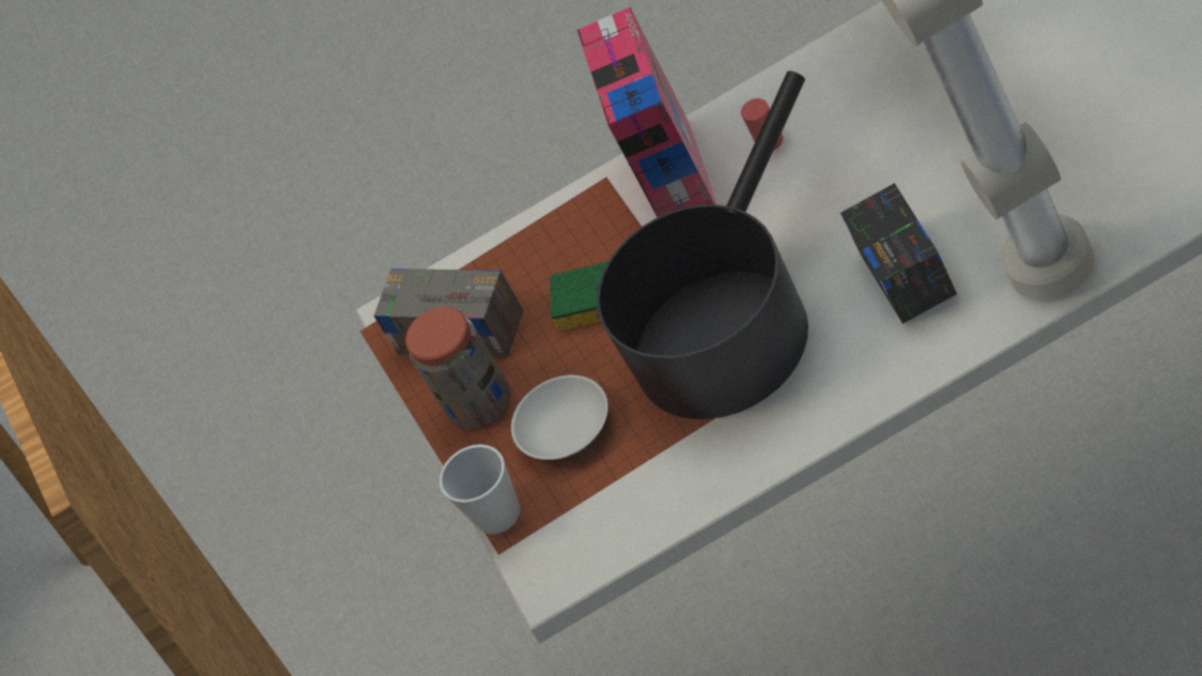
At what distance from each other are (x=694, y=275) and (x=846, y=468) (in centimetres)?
86.7

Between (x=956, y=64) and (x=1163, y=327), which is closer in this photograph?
(x=956, y=64)

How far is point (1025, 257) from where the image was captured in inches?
174.37

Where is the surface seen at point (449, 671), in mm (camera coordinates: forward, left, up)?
(5446, 192, -423)

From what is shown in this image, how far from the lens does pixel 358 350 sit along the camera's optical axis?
5830mm

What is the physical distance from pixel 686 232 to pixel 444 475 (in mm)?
370

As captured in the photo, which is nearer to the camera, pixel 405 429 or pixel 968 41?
pixel 968 41

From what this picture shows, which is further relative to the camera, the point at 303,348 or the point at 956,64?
the point at 303,348

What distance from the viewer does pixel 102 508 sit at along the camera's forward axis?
13.990ft

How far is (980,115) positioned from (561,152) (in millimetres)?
1717

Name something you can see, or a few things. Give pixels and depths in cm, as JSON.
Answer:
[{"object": "bowl", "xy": [559, 417], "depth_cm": 457.4}]

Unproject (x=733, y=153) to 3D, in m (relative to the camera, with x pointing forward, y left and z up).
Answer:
(4.722, -0.146, 0.203)

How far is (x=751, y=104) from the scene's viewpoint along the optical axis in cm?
467.9

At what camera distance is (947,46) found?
419.3 centimetres

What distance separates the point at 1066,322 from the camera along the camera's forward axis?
4.44 meters

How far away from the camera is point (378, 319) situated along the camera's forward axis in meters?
4.66

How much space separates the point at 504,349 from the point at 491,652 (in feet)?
2.90

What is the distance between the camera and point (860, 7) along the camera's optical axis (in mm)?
5894
